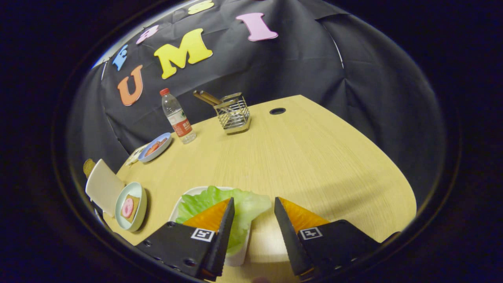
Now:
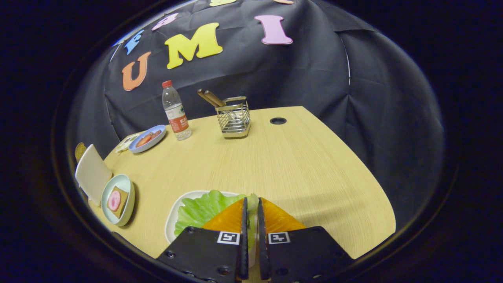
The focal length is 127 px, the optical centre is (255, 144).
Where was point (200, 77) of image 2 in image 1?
[196, 82]
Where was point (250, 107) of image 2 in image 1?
[248, 102]
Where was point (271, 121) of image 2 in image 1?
[270, 112]
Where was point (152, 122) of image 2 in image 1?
[157, 132]
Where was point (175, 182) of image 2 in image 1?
[183, 181]
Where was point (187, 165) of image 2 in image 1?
[193, 164]
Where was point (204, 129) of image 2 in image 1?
[207, 130]
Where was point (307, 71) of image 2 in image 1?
[299, 61]
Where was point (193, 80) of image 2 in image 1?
[190, 86]
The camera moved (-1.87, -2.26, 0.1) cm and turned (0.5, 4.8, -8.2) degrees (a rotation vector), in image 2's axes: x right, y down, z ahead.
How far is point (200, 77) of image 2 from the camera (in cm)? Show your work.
In image 1: (196, 82)
Lens distortion: too large to triangulate
Depth ≈ 55.1 cm
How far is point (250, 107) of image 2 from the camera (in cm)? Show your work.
In image 1: (248, 102)
Lens distortion: too large to triangulate
Depth ≈ 67.9 cm
